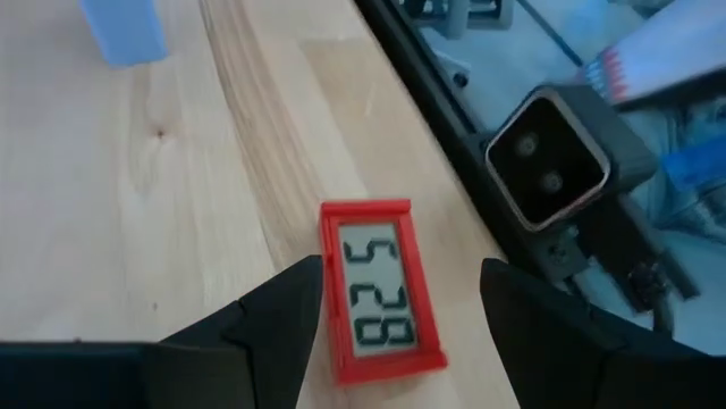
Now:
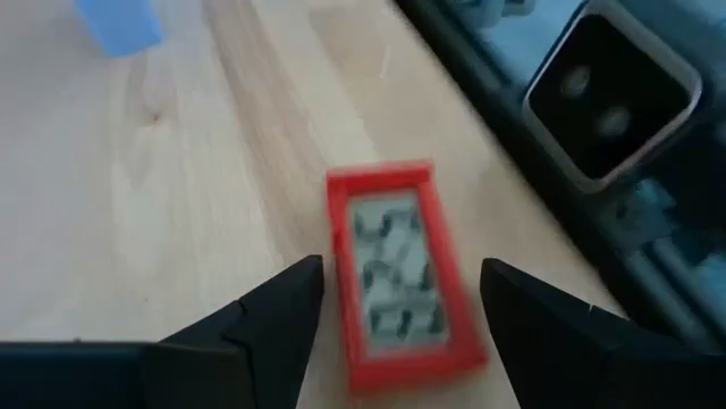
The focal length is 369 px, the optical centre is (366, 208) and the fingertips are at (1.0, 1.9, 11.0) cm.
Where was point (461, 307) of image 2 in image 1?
[428, 321]
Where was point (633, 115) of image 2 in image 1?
[564, 179]
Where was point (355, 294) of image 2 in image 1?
[343, 308]
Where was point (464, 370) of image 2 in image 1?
[430, 373]
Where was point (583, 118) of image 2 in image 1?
[529, 174]
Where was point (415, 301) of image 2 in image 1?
[392, 315]
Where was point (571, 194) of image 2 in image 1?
[515, 231]
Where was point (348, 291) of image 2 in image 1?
[337, 306]
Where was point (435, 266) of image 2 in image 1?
[407, 287]
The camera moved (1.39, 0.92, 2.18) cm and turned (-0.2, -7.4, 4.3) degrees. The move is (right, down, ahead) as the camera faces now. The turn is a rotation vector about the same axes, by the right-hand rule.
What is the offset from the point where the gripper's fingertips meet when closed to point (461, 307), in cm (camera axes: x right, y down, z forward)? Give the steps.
Same point in image 1: (428, 321)
Lens distortion: small
Without the rotation = (428, 321) rotated by (0.2, 7.4, -4.3) degrees = (487, 316)
Shift in x = 487 - 461 = 26 px
Pixels from centre = 487 - 366 = 121 px
Depth = (focal length × move right - pixels from centre × move ahead) / shift = (369 × 1.39 - 121 × 2.18) / 26 = (512.91 - 263.78) / 26 = 249.13 / 26 = 9.6 cm
Right of the camera = (x - centre x) × depth / focal length = (461 - 366) × 9.6 / 369 = 2.5 cm
Down from the camera = (y - centre y) × depth / focal length = (307 - 208) × 9.6 / 369 = 2.6 cm
From the fingertips = (right, down, depth) - fingertips = (2.5, 2.6, 9.6) - (1.0, 1.9, 11.0) = (1.5, 0.7, -1.4) cm
Between the fingers? yes
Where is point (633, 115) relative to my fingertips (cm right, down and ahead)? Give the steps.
Same point in image 1: (564, 179)
Lens distortion: small
Without the rotation = (564, 179) rotated by (0.2, 7.4, -4.3) degrees = (627, 157)
Shift in y = 157 - 115 = 42 px
Pixels from centre = 157 - 208 = -51 px
Depth = (focal length × move down - pixels from centre × move ahead) / shift = (369 × 0.92 - (-51) × 2.18) / 42 = (339.48 - (-111.18)) / 42 = 450.66 / 42 = 10.7 cm
Right of the camera ≈ 7.9 cm
Down from the camera ≈ -2.7 cm
From the fingertips = (right, down, depth) - fingertips = (7.9, -2.7, 10.7) - (1.0, 1.9, 11.0) = (6.9, -4.6, -0.3) cm
Between the fingers? no
